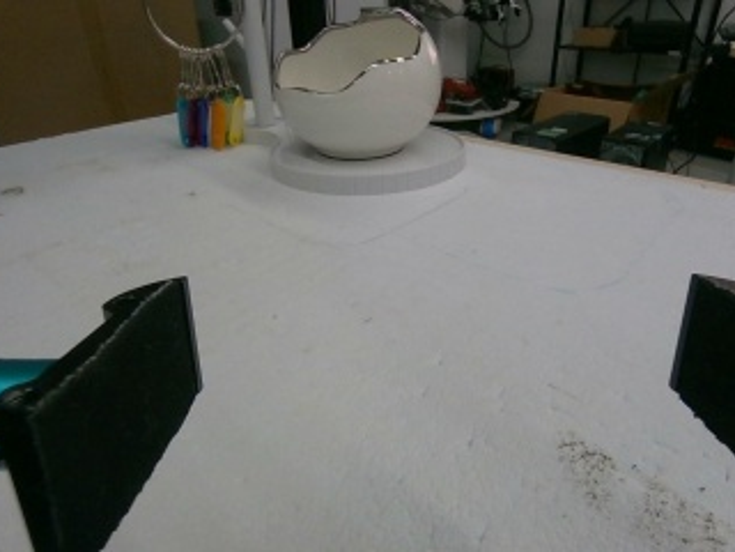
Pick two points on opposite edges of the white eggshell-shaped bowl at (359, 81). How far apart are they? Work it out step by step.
Real size ≈ 12.5 cm
Edge pixels: (285, 120), (438, 59)
Size in the image = √((438 - 285)² + (120 - 59)²) = 165 px
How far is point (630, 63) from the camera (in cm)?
281.4
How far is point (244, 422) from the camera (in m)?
0.178
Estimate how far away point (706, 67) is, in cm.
221.7
